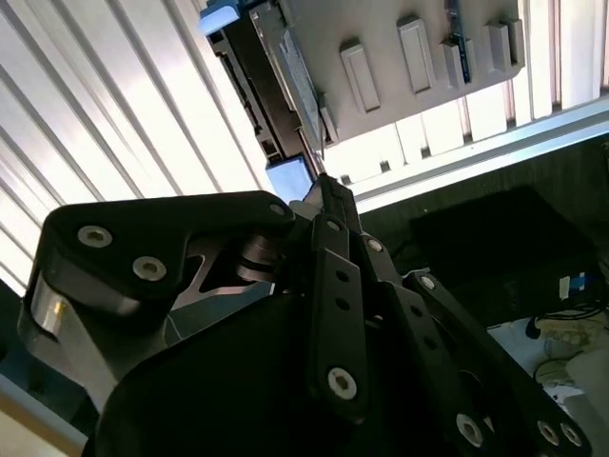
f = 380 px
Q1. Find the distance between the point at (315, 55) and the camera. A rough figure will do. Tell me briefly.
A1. Around 30 cm.

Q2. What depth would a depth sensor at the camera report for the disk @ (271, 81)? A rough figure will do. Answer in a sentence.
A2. I'd say 17 cm.

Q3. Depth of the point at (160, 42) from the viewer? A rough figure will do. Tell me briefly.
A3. 30 cm, roughly.

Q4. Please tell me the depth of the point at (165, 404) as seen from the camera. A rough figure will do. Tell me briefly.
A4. 6 cm, roughly.

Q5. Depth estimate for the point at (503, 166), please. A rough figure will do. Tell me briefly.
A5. Roughly 36 cm from the viewpoint.

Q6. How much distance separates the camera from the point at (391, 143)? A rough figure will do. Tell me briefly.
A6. Depth: 35 cm.

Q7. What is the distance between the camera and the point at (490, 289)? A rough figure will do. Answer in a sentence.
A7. It's about 104 cm away.

